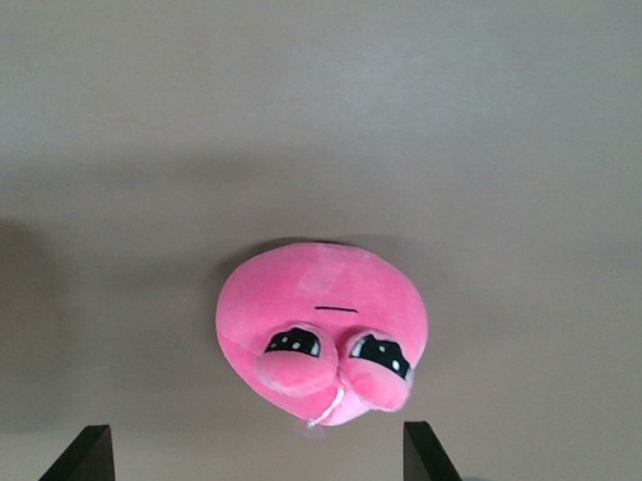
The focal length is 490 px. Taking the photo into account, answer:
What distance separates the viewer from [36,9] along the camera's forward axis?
44.2cm

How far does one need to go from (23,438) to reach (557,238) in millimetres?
633

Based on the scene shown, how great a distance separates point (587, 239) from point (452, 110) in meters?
0.192

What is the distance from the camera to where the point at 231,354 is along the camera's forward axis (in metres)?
0.429

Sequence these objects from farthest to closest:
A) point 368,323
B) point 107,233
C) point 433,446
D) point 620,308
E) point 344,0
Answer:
point 620,308 → point 107,233 → point 344,0 → point 368,323 → point 433,446

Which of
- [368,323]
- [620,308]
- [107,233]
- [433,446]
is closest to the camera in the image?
[433,446]

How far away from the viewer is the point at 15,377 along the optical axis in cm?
53.1

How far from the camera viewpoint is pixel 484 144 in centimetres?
48.4

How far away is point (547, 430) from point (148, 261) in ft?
1.567

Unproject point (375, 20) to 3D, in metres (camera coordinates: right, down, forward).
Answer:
(0.049, -0.199, 0.455)

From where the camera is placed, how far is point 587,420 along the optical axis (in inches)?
22.00

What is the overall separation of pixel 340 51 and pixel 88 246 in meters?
0.318

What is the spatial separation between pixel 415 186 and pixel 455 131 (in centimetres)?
6.3

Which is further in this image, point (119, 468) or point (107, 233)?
point (119, 468)

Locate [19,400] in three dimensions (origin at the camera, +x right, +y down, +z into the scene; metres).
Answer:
(-0.346, 0.184, 0.538)

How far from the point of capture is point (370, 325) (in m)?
0.398

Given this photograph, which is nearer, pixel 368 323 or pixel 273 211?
pixel 368 323

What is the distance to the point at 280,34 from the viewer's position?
45.5cm

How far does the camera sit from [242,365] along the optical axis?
419 millimetres

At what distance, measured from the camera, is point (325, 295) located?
402 mm

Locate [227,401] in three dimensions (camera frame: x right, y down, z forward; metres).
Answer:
(-0.105, 0.181, 0.544)

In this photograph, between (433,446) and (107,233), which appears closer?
(433,446)

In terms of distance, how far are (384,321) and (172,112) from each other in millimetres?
278
